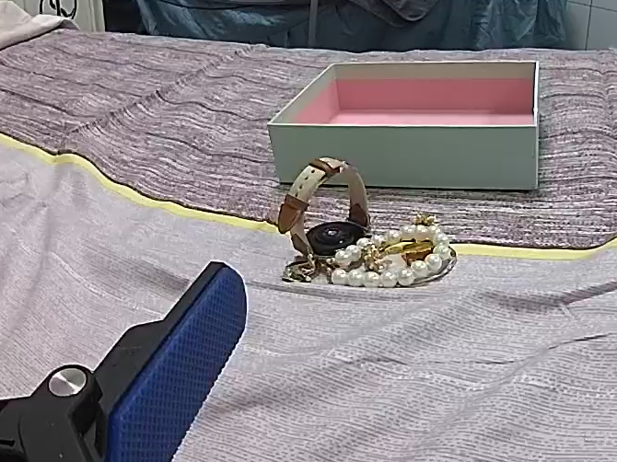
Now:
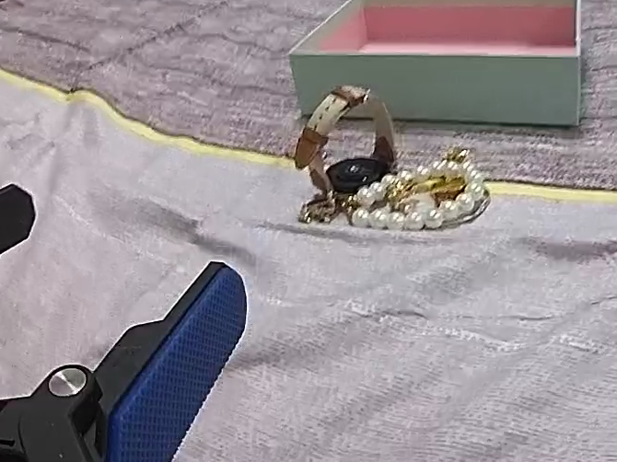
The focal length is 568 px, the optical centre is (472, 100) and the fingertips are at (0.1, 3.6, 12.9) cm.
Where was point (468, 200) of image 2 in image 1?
[436, 259]
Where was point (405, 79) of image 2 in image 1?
[376, 149]
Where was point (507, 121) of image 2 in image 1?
[471, 187]
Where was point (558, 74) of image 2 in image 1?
[518, 141]
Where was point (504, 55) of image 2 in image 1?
[467, 125]
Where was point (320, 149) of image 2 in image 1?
[301, 215]
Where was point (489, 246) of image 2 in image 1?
[456, 300]
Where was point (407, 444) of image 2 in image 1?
out of view
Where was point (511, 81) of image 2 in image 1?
[474, 149]
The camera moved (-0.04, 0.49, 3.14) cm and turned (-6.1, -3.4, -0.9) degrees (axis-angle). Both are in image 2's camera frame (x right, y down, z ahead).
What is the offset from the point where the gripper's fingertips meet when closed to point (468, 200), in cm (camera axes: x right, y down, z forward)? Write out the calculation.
In image 1: (436, 259)
Lens distortion: small
With the camera's turn undone = (436, 259) rotated by (6.1, 3.4, 0.9) degrees = (468, 195)
Shift in y = 195 - 200 = -5 px, too small to triangulate
Depth ≈ 28.5 cm
Right of the camera = (x - centre x) × depth / focal length = (468 - 472) × 28.5 / 568 = -0.2 cm
Down from the camera = (y - centre y) × depth / focal length = (200 - 100) × 28.5 / 568 = 5.0 cm
From the fingertips = (right, down, depth) - fingertips = (-0.2, 5.0, 28.5) - (0.1, 3.6, 12.9) = (-0.3, 1.4, 15.6) cm
Is that point where the fingertips would close? no
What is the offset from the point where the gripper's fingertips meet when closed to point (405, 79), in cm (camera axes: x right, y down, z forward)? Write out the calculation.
In image 1: (376, 149)
Lens distortion: small
With the camera's turn undone = (376, 149) rotated by (6.1, 3.4, 0.9) degrees = (410, 87)
Shift in y = 87 - 79 = 8 px, too small to triangulate
Depth ≈ 37.0 cm
Right of the camera = (x - centre x) × depth / focal length = (405 - 472) × 37.0 / 568 = -4.4 cm
Down from the camera = (y - centre y) × depth / focal length = (79 - 100) × 37.0 / 568 = -1.4 cm
From the fingertips = (right, down, depth) - fingertips = (-4.4, -1.4, 37.0) - (0.1, 3.6, 12.9) = (-4.5, -5.0, 24.1) cm
Is that point where the fingertips would close? no
